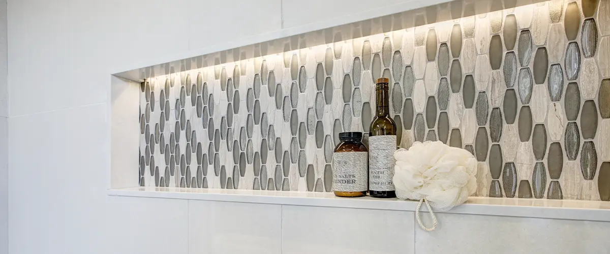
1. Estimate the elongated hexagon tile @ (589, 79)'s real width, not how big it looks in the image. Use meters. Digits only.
0.04
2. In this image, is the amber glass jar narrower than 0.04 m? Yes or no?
no
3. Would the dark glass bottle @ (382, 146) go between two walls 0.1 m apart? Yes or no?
yes
